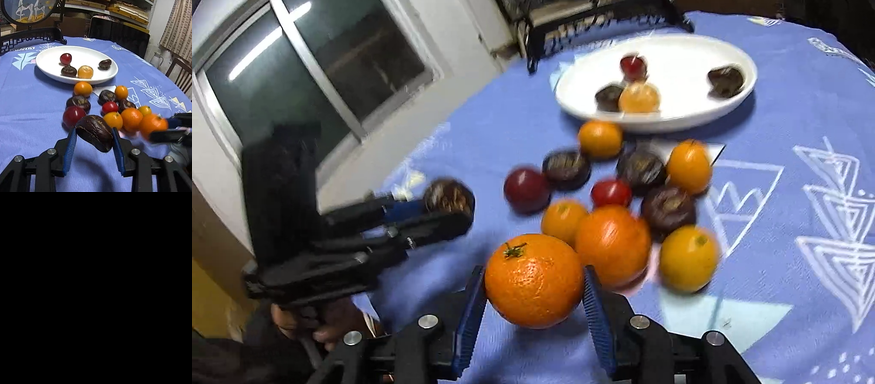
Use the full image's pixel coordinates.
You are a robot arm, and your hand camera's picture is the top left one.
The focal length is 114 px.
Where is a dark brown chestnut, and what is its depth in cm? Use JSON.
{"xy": [95, 133], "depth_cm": 10.0}
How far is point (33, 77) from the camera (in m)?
0.271
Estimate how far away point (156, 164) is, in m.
0.065
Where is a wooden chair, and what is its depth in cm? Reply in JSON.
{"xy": [185, 77], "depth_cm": 70.6}
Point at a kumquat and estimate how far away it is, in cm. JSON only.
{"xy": [85, 72], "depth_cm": 27.4}
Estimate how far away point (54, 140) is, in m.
0.161
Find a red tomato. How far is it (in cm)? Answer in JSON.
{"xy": [65, 58], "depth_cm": 31.9}
